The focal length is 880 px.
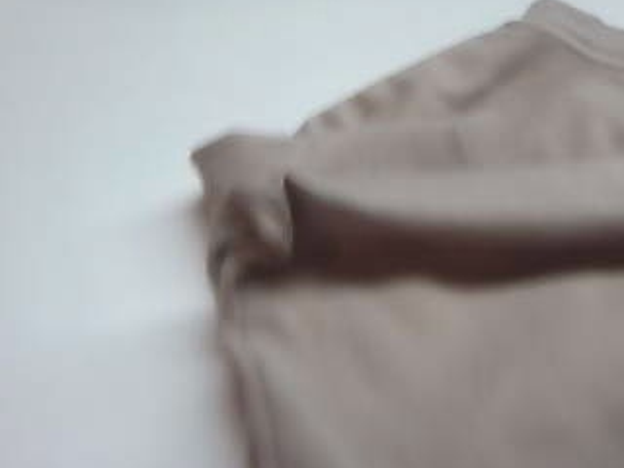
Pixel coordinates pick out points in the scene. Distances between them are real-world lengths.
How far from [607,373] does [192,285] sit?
15.1 cm

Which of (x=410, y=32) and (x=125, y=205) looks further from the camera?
(x=410, y=32)

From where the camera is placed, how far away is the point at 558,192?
324mm

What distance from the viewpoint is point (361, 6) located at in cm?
41.5

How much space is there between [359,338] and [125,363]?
0.273 feet

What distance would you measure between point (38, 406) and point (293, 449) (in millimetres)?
95

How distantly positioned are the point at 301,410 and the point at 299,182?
0.072 m

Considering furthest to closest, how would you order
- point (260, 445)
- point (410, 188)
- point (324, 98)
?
point (324, 98), point (410, 188), point (260, 445)

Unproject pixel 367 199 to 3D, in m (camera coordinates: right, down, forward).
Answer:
(0.019, -0.012, 0.297)

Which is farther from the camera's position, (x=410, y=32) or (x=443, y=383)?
(x=410, y=32)

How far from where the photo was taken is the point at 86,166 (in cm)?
35.5

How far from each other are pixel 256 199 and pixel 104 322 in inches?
3.15

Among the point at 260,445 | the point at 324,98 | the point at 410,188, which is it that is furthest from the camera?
the point at 324,98

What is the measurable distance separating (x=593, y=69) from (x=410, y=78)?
8.9cm

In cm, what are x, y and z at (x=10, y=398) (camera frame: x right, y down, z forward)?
(-9.9, 5.4, 30.4)

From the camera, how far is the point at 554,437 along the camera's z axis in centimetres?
28.0

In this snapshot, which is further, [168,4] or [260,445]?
[168,4]

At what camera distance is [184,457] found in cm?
29.8

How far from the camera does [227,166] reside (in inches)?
12.52

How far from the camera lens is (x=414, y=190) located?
0.308 meters

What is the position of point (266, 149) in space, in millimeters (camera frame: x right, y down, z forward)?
(-17, -31, 323)

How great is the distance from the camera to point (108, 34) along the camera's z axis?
1.288 ft

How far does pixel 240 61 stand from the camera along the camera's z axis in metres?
0.391
